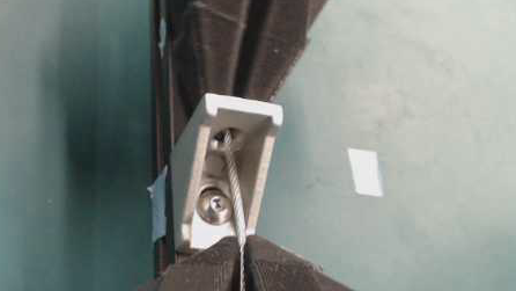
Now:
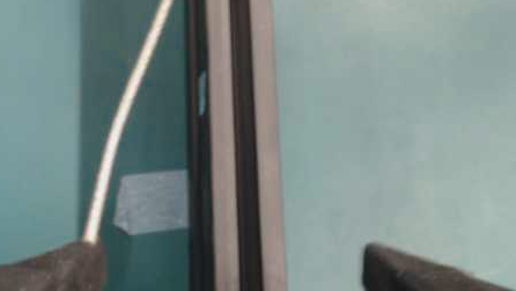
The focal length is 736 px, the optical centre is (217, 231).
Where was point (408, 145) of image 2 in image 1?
out of view
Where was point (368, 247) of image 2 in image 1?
on the gripper
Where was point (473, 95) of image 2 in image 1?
out of view
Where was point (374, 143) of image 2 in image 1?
out of view
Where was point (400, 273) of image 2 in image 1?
on the gripper
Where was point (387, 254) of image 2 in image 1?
on the gripper
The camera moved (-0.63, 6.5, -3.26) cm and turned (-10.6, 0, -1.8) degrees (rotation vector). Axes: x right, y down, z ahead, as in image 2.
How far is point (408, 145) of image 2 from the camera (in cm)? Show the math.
Same point in image 1: out of view, so can't triangulate
Estimated depth ≈ 25.1 cm
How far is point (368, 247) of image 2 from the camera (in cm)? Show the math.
Same point in image 1: it moves with the camera, so can't triangulate
Estimated depth ≈ 16.4 cm
